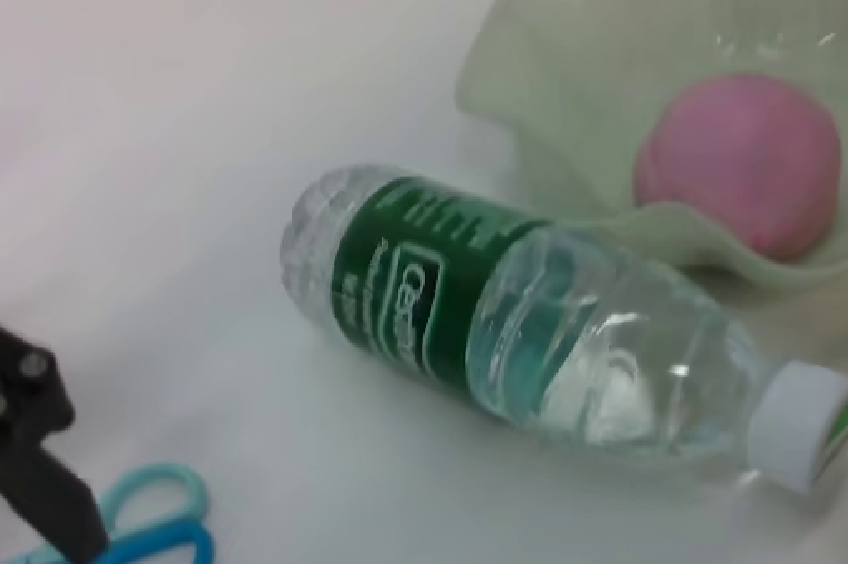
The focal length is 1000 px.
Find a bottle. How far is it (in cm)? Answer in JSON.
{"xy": [589, 344], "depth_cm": 26.3}
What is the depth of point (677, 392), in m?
0.259
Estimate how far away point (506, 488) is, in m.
0.296
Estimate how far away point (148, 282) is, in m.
0.391
